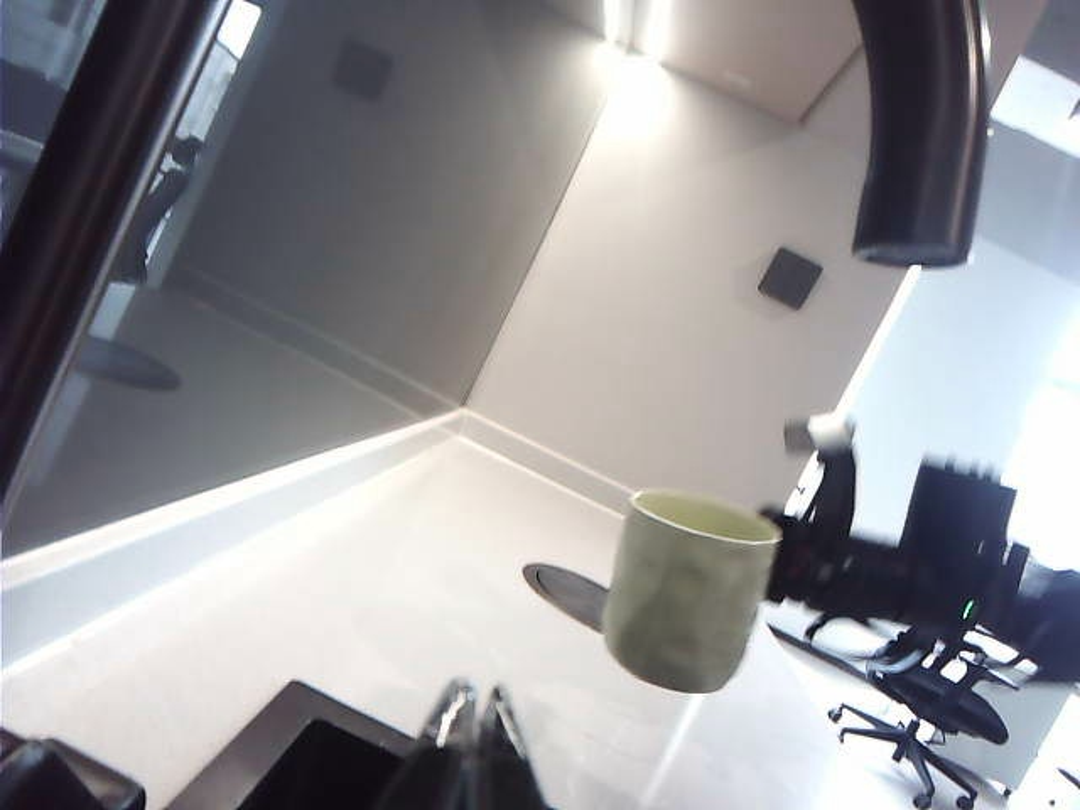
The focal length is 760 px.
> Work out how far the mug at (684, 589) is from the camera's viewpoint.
Depth: 41 cm.
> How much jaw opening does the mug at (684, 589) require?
Something like 8 cm.
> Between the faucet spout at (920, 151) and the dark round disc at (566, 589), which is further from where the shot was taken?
The dark round disc is further away.
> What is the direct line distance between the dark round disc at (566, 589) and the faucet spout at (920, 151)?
Around 74 cm.
